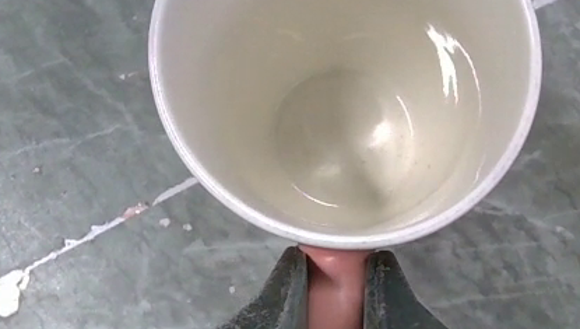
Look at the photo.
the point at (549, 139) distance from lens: 235 millimeters
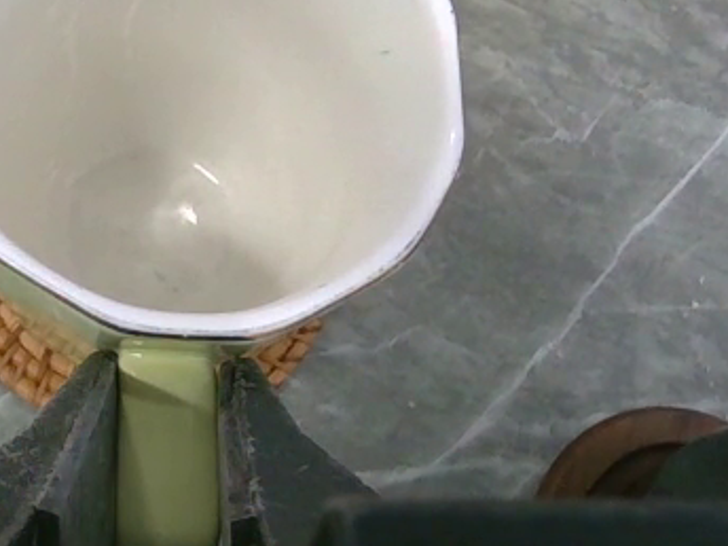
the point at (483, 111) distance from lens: 287 millimeters
